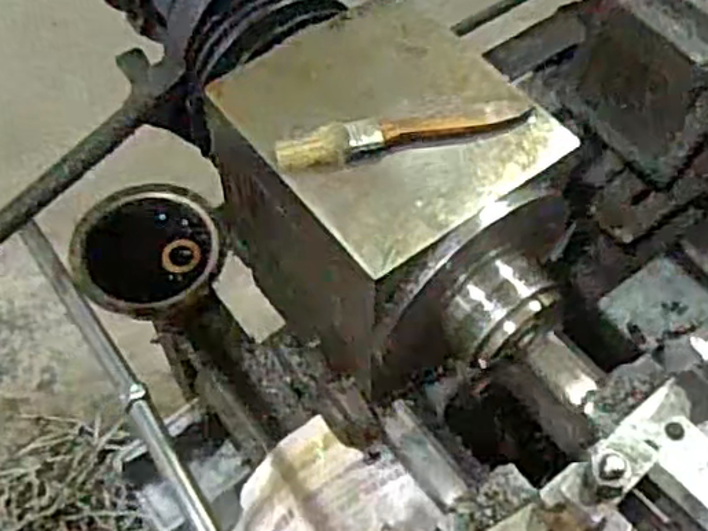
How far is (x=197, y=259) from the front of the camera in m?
0.781

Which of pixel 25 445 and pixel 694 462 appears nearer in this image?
pixel 694 462

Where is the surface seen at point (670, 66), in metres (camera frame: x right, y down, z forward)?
(0.227, -0.143, 0.610)

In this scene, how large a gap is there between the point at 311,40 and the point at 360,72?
0.140 ft

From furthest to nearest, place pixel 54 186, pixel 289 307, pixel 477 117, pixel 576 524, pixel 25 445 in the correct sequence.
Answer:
pixel 25 445 → pixel 289 307 → pixel 54 186 → pixel 477 117 → pixel 576 524

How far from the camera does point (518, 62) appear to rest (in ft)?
3.089

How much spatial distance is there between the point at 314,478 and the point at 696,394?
0.965ft

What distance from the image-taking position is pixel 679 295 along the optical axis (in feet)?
3.639

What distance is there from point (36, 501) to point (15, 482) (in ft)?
0.331

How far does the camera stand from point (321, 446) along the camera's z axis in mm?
660

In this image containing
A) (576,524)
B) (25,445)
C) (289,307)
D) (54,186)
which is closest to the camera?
(576,524)

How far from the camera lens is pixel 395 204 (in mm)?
470

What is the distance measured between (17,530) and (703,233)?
116.8 cm

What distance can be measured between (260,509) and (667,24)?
1.661 feet

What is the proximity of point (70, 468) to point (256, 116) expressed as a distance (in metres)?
1.036

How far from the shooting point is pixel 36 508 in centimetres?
128.7

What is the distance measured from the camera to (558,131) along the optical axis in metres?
0.505

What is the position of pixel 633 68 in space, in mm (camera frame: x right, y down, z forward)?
(212, -150, 644)

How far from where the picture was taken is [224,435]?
77.0cm

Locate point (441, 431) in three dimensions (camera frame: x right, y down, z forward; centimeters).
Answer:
(6.0, 11.4, 58.3)

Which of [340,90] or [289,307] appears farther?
[289,307]

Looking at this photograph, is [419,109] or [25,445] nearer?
[419,109]

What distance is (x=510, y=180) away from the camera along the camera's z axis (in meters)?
0.485
